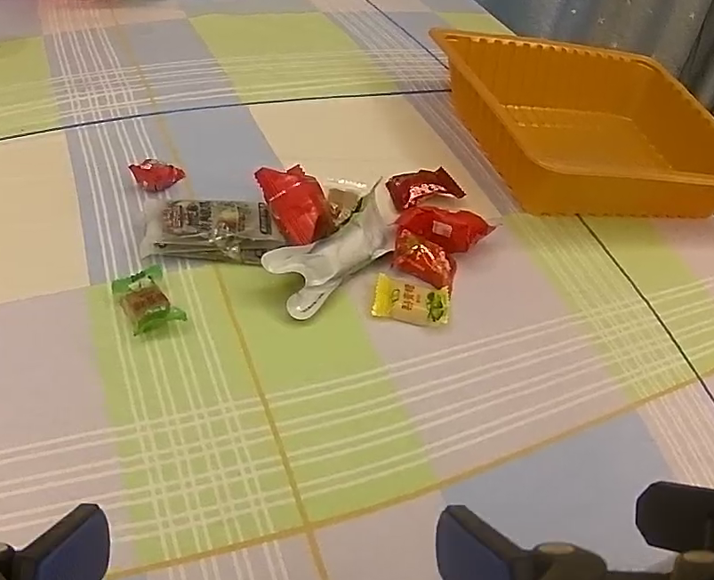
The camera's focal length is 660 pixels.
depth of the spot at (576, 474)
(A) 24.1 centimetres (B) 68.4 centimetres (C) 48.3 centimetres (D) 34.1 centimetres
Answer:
D
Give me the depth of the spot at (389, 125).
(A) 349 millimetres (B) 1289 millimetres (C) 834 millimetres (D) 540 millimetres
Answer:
D
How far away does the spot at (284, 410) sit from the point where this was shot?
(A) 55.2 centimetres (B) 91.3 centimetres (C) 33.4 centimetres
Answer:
C
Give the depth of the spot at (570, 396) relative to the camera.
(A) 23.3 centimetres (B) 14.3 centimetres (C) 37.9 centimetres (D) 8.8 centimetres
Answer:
C
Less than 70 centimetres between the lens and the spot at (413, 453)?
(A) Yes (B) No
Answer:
A
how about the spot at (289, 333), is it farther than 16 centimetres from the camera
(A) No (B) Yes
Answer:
B
